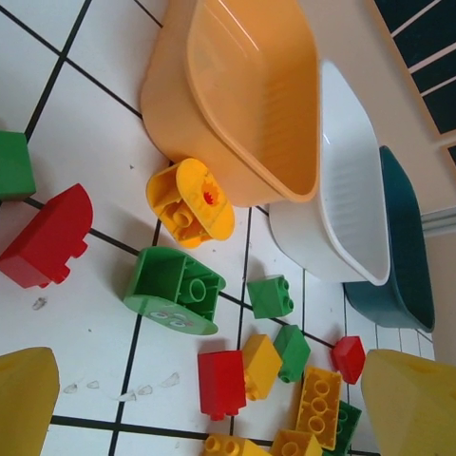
**Question:** Using a depth slice that isolates whichever of the red lego at (36,256) and the yellow lego at (185,197) is nearer, would the slice contain the yellow lego at (185,197)?
**Answer:** No.

**Question:** To stop the red lego at (36,256) from being pushed sideways into the yellow lego at (185,197), which side of the red lego at (36,256) should a stopper go on, left or right, as the camera sees it?
**Answer:** Right.

**Question:** Would the yellow lego at (185,197) need a longer hook than the red lego at (36,256) to pull it in to the camera?
**Answer:** Yes.

**Question:** In the camera image, is it false that the red lego at (36,256) isn't on the yellow lego at (185,197)'s left?
**Answer:** Yes.

